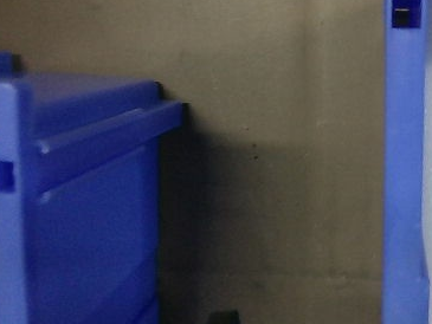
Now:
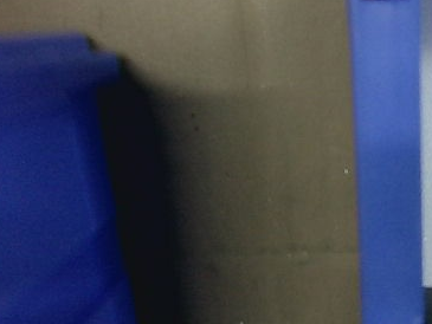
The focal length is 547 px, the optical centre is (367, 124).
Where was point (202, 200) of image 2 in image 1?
[255, 222]
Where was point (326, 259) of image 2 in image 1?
[362, 285]
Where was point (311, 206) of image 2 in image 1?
[353, 235]
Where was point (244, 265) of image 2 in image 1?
[287, 285]
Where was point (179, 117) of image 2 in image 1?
[241, 146]
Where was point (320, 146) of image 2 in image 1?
[365, 181]
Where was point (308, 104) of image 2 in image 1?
[357, 143]
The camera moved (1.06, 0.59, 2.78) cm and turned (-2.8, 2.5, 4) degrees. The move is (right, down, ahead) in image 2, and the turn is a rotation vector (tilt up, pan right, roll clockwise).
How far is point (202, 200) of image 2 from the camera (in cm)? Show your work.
Match in image 1: (255, 222)
Lens distortion: small
Corrected for the turn = (255, 222) rotated by (2.8, -2.5, -4) degrees = (237, 204)
Shift in x = 237 - 202 = 35 px
Pixels from centre = 237 - 367 = -130 px
Depth = (focal length × move right - pixels from centre × move ahead) / shift = (547 × 1.06 - (-130) × 2.78) / 35 = (579.82 - (-361.4)) / 35 = 941.22 / 35 = 26.9 cm
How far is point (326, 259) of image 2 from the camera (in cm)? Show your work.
Match in image 1: (362, 285)
Lens distortion: small
Corrected for the turn = (362, 285) rotated by (2.8, -2.5, -4) degrees = (349, 257)
Shift in x = 349 - 326 = 23 px
Pixels from centre = 349 - 367 = -18 px
Depth = (focal length × move right - pixels from centre × move ahead) / shift = (547 × 1.06 - (-18) × 2.78) / 23 = (579.82 - (-50.04)) / 23 = 629.86 / 23 = 27.4 cm
